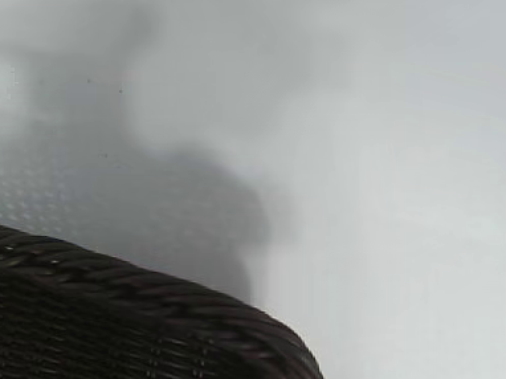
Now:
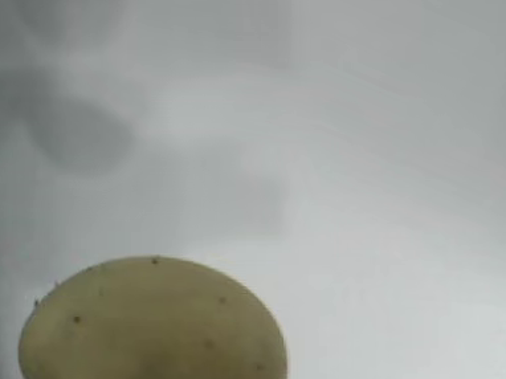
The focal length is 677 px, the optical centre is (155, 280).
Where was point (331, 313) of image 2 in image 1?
out of view
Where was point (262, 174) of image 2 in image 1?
out of view
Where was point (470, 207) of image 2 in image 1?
out of view
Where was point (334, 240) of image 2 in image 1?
out of view
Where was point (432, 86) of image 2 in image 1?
out of view
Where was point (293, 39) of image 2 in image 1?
out of view
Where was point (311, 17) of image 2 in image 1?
out of view
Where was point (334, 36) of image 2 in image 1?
out of view
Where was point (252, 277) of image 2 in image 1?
out of view
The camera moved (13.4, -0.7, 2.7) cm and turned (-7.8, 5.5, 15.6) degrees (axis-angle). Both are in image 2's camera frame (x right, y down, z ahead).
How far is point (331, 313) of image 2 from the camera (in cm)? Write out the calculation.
Match in image 1: out of view, so can't triangulate
Estimated depth: about 26.0 cm
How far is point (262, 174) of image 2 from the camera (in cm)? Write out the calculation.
Match in image 1: out of view, so can't triangulate
Estimated depth: about 25.7 cm
